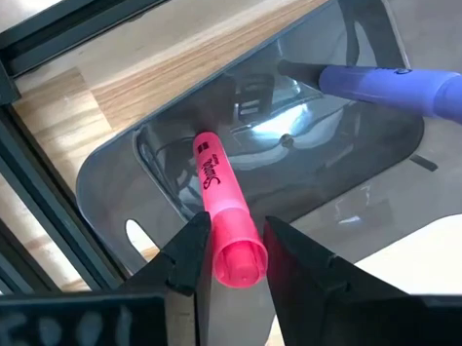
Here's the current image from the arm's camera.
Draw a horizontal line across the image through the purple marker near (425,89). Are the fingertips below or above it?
below
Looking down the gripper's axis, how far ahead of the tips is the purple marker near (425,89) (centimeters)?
roughly 2 cm
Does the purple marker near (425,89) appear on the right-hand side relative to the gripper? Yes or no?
yes
